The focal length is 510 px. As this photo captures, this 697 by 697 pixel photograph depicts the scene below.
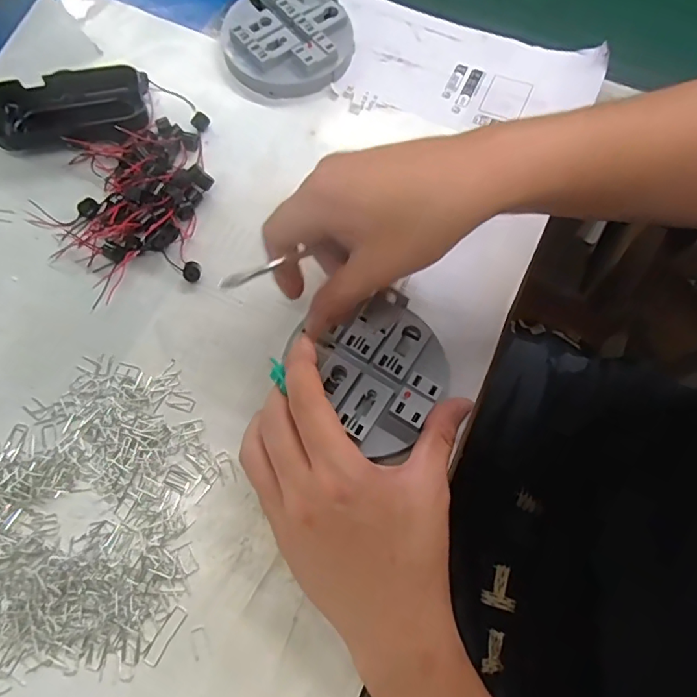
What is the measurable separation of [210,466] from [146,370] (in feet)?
0.251

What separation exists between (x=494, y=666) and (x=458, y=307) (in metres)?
0.269

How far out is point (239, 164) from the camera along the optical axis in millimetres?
385

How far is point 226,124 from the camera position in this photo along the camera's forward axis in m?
0.396

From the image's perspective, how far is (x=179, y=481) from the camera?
1.002ft

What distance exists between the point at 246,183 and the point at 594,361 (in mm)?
369

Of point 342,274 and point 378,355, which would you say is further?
point 378,355

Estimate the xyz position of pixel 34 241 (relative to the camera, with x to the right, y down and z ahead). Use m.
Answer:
(-0.222, -0.075, 0.354)

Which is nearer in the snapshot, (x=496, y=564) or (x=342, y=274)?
(x=342, y=274)

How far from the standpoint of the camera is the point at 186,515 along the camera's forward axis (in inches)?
11.82

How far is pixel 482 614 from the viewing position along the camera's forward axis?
398 mm

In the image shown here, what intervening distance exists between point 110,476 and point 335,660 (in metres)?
0.168

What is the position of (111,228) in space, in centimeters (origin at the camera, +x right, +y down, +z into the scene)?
(-16.3, -8.2, 34.6)

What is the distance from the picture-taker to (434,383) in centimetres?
31.5

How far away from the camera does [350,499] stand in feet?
0.798

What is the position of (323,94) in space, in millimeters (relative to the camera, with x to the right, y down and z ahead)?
(-20, -199, 403)

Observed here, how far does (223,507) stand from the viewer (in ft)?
0.992

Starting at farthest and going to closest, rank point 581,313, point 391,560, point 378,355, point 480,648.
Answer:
1. point 581,313
2. point 480,648
3. point 378,355
4. point 391,560

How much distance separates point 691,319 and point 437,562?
3.395ft

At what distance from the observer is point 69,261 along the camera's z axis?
34.8 centimetres

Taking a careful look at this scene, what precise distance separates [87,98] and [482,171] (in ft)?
1.017

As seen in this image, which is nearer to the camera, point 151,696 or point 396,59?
point 151,696

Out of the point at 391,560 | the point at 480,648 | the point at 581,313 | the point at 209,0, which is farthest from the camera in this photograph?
the point at 581,313
